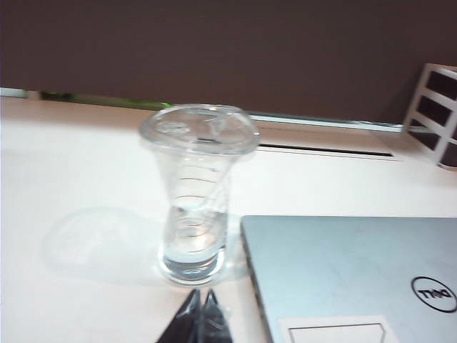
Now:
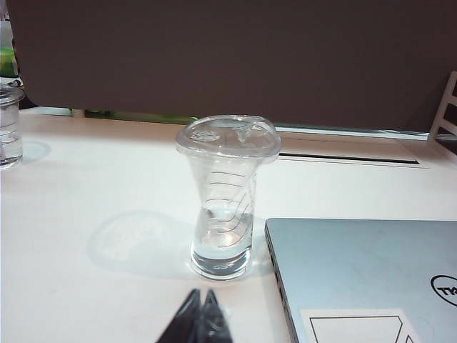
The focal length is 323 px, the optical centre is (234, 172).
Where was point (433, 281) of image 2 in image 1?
[413, 283]
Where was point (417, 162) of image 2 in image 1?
[391, 155]
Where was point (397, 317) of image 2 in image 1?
[379, 325]
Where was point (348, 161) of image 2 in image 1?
[324, 152]
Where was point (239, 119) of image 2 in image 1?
[212, 109]
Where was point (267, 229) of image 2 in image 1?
[243, 227]
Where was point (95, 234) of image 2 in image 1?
[49, 235]
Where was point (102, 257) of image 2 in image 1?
[57, 262]
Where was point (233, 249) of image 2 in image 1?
[206, 252]
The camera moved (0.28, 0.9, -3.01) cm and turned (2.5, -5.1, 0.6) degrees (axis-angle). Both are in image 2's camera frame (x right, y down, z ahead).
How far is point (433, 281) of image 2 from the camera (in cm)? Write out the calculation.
Match in image 1: (413, 283)
Lens distortion: small
Corrected for the turn = (413, 283) rotated by (-2.5, 5.1, -0.6) degrees = (457, 304)
Parallax in x = 457 − 433 = 24 px
Pixels from centre = 457 − 234 = 223 px
Depth = (focal length × move right − pixels from centre × move ahead) / parallax = (323 × 0.28 − 223 × (-3.01)) / 24 = (90.44 − (-671.23)) / 24 = 761.67 / 24 = 31.7 cm
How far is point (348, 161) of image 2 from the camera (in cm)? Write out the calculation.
Match in image 1: (324, 152)
Lens distortion: small
Corrected for the turn = (324, 152) rotated by (-2.5, 5.1, -0.6) degrees = (356, 165)
Parallax in x = 356 − 348 = 8 px, too small to triangulate
Depth ≈ 61.1 cm
